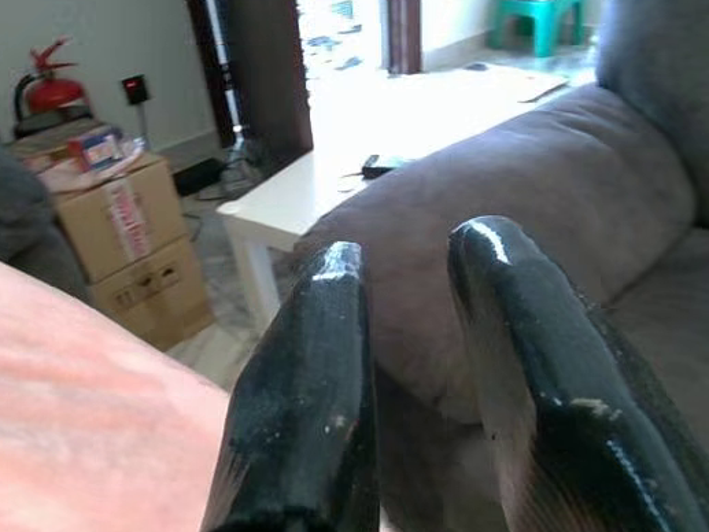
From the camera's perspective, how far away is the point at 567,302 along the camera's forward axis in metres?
0.068

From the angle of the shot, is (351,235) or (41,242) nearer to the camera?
(351,235)

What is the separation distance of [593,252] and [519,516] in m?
0.568

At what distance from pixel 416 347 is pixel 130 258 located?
806 mm

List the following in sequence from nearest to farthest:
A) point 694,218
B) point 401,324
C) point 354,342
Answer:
1. point 354,342
2. point 401,324
3. point 694,218

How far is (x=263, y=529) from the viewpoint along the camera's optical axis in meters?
0.062

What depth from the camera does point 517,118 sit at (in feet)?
2.496

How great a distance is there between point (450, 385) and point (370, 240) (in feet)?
0.501

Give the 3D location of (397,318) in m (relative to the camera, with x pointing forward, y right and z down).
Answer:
(0.490, 0.037, 0.046)

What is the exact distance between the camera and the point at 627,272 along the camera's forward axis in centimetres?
63.4

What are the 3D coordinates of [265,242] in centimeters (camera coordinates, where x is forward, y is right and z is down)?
(102.2, -16.4, -4.5)

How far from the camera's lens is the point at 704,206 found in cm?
76.4

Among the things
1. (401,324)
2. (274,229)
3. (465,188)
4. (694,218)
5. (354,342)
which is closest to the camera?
(354,342)

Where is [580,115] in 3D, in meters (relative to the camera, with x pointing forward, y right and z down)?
(0.760, 0.309, -0.206)

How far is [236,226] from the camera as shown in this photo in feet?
3.432

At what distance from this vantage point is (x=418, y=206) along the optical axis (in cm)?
55.9

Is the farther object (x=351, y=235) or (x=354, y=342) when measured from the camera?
(x=351, y=235)

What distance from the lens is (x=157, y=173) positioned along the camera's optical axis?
3.581 feet

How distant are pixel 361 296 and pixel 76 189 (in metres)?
1.064

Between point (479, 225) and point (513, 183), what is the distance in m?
0.535

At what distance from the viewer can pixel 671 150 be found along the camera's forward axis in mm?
761

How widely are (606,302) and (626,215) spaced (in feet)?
0.388

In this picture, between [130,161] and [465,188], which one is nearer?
[465,188]
